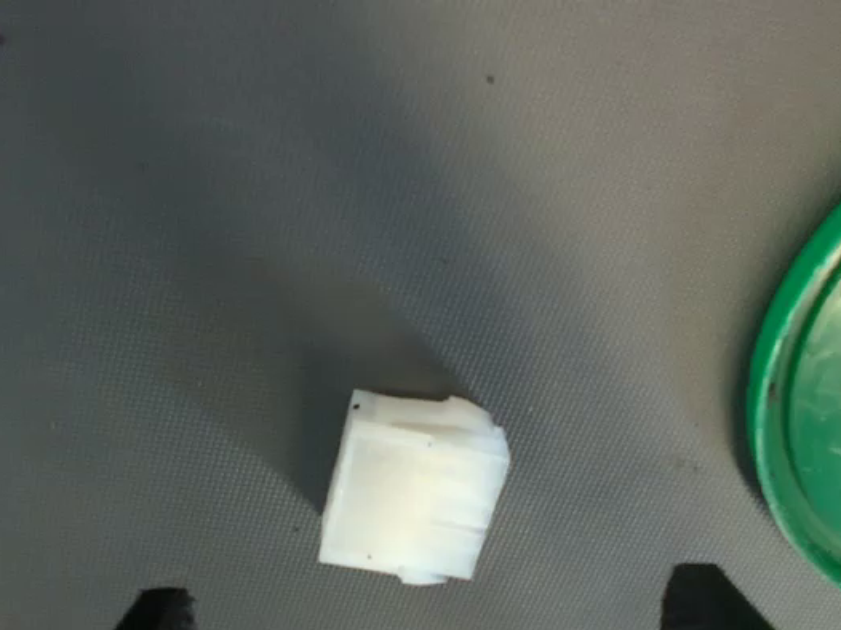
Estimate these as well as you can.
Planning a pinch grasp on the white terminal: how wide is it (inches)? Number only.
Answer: 1.0
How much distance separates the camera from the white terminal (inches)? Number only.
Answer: 5.6
